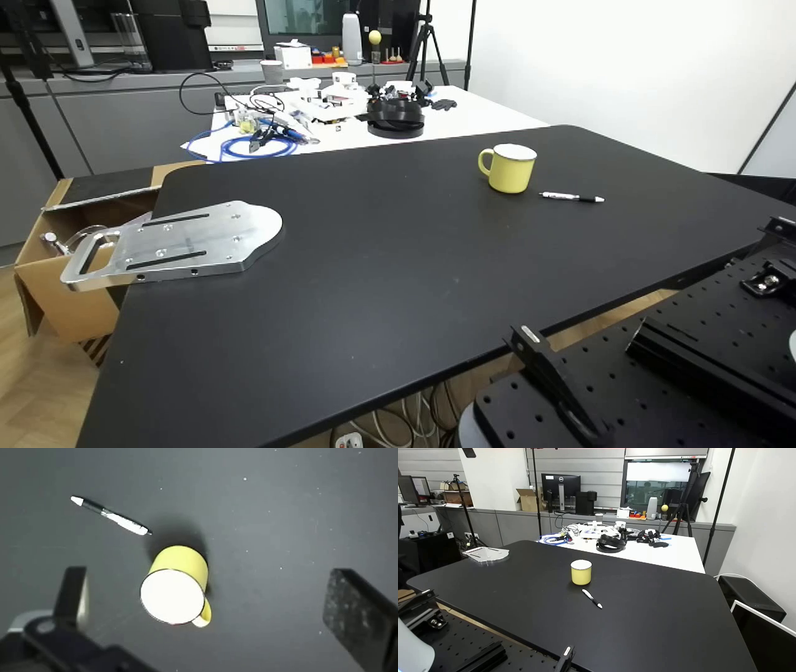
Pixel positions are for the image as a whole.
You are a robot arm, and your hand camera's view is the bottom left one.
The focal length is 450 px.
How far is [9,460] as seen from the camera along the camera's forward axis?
66.6 cm

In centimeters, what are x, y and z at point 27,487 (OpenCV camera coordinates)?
(-27.6, -11.7, 68.6)

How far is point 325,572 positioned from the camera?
2.316 ft

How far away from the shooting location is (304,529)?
67.5 centimetres

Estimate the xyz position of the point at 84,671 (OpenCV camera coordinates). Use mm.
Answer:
(-23, 23, 90)

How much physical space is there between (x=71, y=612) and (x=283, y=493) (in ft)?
1.838

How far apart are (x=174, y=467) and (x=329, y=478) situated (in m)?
0.211

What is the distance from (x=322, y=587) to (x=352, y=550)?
2.91 inches

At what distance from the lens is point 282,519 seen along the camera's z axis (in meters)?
0.670

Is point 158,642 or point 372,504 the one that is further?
point 158,642

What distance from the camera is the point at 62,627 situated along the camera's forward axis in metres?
0.114

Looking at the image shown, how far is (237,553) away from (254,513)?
7.1 cm

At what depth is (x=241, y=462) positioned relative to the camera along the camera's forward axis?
0.632 meters

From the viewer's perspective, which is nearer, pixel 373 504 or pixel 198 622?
pixel 373 504

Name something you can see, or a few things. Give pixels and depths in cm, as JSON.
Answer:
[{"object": "yellow mug", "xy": [175, 585], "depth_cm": 63.9}]

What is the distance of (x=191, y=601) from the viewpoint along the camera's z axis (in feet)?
2.128

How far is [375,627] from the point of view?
0.464 feet
